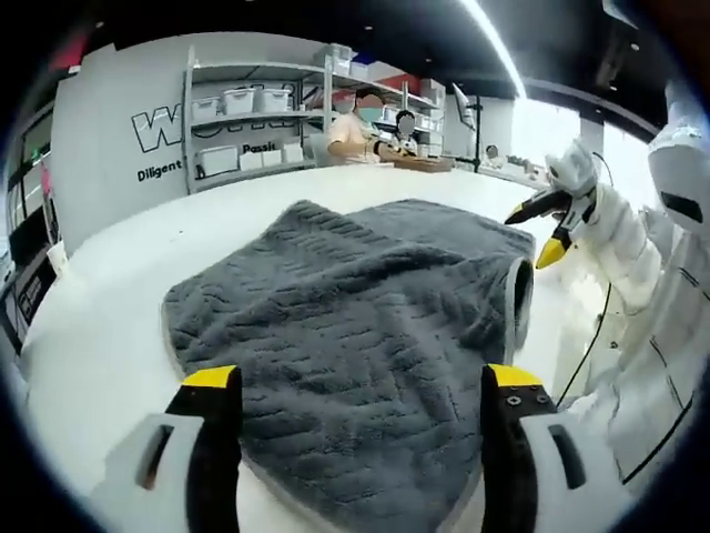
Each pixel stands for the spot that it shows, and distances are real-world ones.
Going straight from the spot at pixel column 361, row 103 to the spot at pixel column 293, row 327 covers 173.8 cm.
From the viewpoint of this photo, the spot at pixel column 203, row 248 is 31.7 cm away.
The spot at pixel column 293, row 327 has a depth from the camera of 18.0 cm.
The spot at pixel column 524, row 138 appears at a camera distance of 374.3 cm.
